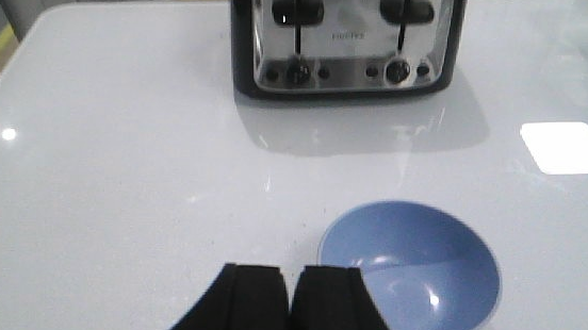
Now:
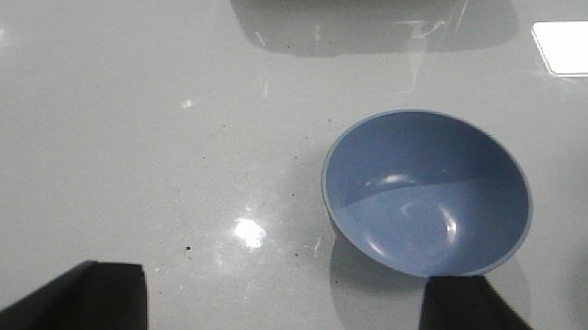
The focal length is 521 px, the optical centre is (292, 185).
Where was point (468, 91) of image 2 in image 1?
[447, 185]
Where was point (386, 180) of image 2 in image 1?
[375, 260]
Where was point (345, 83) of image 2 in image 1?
[339, 179]
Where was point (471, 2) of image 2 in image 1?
[447, 111]
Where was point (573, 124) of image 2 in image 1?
[542, 213]
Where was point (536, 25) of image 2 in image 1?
[504, 129]
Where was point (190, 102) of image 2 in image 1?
[199, 196]
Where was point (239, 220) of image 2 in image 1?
hidden
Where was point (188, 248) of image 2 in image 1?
hidden
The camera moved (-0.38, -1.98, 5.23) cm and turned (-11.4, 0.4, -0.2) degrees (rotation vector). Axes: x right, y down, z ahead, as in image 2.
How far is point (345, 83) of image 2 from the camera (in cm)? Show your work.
In image 1: (339, 179)
Lens distortion: small
Without the rotation = (339, 179) rotated by (11.4, -0.4, 0.2) degrees = (337, 74)
Disparity in y = 74 - 83 = -9 px, too small to triangulate
Depth by eye: about 47.7 cm
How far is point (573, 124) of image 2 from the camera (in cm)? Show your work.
In image 1: (542, 213)
Lens distortion: small
Without the rotation = (542, 213) rotated by (11.4, -0.4, 0.2) degrees = (540, 110)
Disparity in x = 540 - 573 = -33 px
Pixels from centre = 540 - 292 = 248 px
Depth = (focal length * move right - pixels from centre * move ahead) / disparity = (521 * (-0.38) - 248 * 5.23) / (-33) = (-197.98 - 1297.04) / (-33) = -1495.02 / (-33) = 45.3 cm
